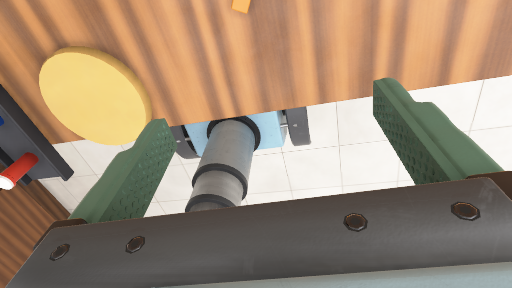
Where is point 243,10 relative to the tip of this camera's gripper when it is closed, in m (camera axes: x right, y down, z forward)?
(-0.018, -0.122, 0.134)

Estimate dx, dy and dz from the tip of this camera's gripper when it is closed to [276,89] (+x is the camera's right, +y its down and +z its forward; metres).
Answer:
(0.020, -0.052, 0.191)

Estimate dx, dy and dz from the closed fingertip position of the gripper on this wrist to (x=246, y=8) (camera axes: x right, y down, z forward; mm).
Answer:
(-15, -123, 133)

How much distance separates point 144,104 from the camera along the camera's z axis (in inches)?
14.20

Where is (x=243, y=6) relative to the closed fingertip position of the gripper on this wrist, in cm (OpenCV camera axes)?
(-1.8, -12.5, 13.2)

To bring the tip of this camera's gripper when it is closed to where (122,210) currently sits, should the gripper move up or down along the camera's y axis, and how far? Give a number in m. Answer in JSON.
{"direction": "down", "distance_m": 0.041}

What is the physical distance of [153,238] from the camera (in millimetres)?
66

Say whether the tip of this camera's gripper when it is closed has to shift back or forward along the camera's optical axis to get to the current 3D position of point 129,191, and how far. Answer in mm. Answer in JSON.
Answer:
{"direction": "back", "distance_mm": 37}

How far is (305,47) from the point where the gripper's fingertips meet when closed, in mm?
188

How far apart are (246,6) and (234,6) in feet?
0.041

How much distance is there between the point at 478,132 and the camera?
1319 millimetres

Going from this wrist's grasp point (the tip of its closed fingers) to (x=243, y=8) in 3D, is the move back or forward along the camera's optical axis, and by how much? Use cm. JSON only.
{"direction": "forward", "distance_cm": 13.3}

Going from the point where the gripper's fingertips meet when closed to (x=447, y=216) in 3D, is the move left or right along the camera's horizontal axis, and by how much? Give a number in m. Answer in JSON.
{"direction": "right", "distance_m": 0.032}

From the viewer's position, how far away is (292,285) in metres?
0.049

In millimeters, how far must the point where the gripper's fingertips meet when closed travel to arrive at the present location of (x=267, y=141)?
859

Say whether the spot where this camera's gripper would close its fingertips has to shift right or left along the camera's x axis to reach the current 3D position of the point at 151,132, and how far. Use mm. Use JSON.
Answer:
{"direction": "left", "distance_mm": 59}

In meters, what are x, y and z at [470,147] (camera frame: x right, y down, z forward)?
(0.066, 0.001, 0.085)

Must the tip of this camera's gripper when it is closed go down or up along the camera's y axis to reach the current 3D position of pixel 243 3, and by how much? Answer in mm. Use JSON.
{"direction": "up", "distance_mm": 127}
